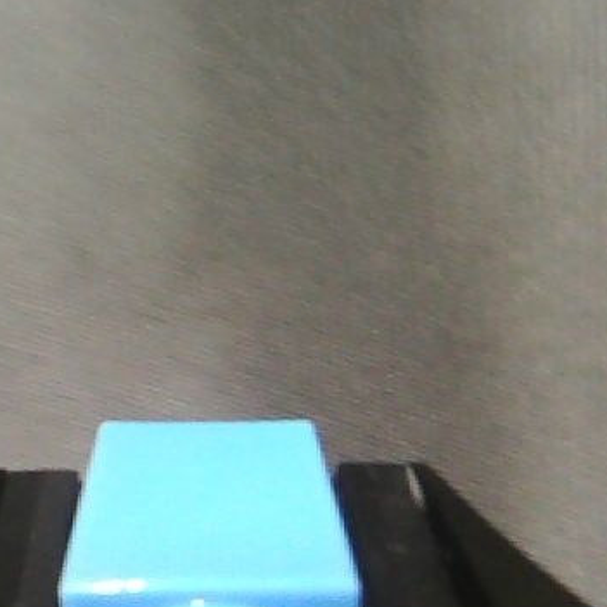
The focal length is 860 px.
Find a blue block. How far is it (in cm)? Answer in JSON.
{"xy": [210, 592], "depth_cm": 8.2}
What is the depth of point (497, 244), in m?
0.188
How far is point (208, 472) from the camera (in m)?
0.099
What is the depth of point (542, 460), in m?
0.194
